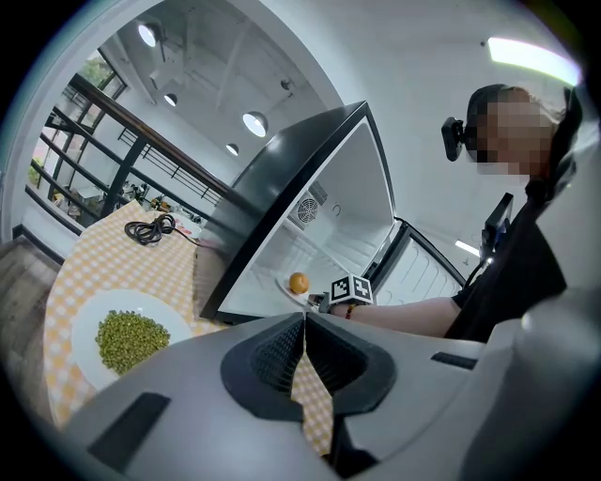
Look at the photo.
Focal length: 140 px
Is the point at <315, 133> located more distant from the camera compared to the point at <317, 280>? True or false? false
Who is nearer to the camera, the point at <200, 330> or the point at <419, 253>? point at <200, 330>
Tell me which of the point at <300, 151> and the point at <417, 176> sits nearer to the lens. point at <300, 151>
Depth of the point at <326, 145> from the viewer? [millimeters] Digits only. 182
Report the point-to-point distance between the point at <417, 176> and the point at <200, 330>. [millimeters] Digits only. 3476
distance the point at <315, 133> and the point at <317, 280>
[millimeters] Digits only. 464
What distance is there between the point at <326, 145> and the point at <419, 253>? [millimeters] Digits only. 477
